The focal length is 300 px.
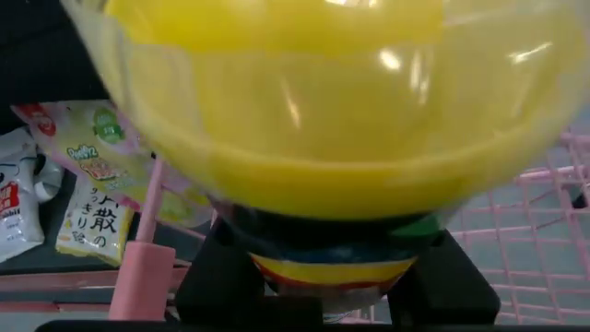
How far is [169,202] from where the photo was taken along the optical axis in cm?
35.2

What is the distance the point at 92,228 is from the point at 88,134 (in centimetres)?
21.7

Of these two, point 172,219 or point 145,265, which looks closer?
point 145,265

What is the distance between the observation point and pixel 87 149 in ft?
0.976

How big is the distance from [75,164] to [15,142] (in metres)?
0.318

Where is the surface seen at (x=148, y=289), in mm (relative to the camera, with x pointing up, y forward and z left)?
(-64, 162, 75)

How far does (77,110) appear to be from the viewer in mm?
279

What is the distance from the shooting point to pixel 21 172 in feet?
1.637

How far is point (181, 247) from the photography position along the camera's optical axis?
404mm

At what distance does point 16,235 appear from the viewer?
485 millimetres

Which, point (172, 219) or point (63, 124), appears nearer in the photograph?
point (63, 124)

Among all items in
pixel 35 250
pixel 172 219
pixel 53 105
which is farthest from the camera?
pixel 35 250

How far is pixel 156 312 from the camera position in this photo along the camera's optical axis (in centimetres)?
16.3

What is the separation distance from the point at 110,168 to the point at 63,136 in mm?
55

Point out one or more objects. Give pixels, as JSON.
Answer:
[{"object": "yellow lid", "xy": [322, 101]}]

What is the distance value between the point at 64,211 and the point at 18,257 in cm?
9.8

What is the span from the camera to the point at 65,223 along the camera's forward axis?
453 millimetres

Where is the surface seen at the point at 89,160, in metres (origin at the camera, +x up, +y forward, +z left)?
(0.007, 0.308, 0.202)
